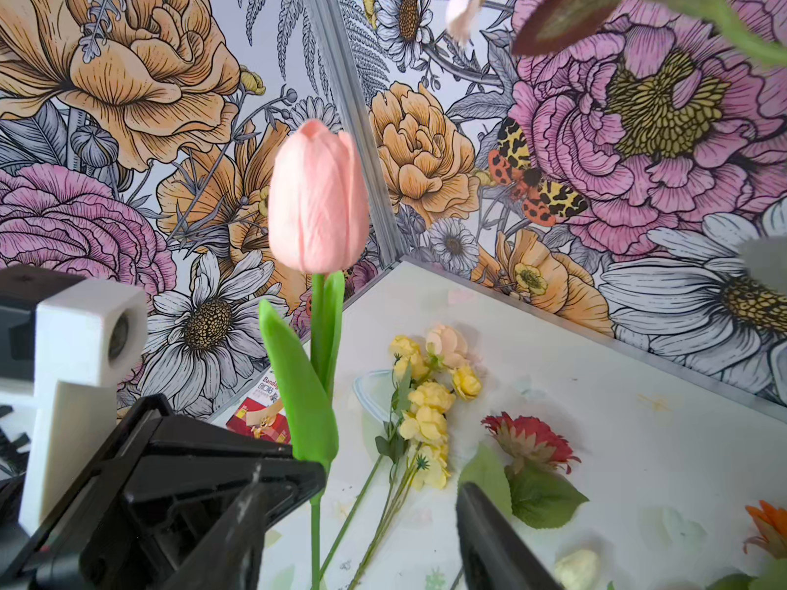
The tulip at column 317, row 204 appears at a camera distance of 11.1 cm.
The sideways and vertical offset from the gripper's axis to the tulip at column 317, row 204 is 1.5 cm to the left and 6.7 cm up.
